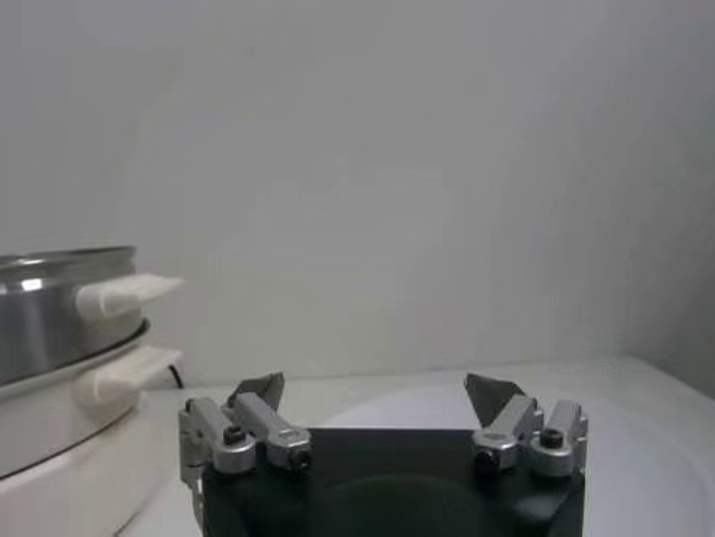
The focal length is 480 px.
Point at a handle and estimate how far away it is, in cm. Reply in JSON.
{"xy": [113, 296], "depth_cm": 34.2}
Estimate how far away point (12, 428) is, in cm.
30.2
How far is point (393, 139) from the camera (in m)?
0.65
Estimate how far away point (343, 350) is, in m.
0.69
